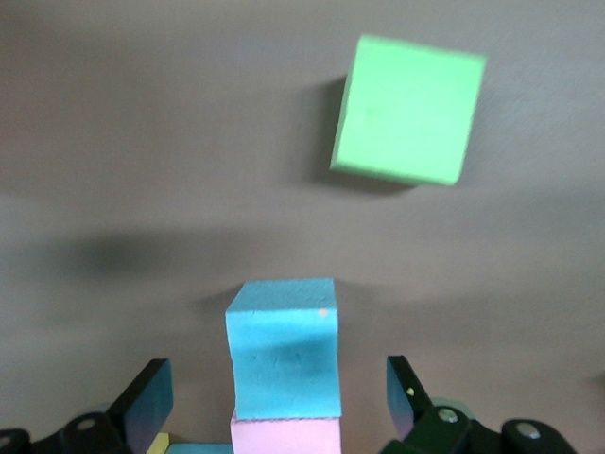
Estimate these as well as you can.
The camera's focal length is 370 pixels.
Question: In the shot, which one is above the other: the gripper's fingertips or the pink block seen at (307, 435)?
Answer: the gripper's fingertips

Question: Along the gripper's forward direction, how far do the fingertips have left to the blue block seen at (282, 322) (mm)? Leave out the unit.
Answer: 17

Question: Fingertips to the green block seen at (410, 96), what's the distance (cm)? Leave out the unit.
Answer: 13.7

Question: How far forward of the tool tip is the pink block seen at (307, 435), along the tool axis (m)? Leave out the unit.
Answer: 0.019

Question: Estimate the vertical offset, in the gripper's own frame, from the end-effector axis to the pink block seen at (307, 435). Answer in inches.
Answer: down: 2.0

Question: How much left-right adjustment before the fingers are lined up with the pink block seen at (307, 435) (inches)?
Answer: right: 0.5

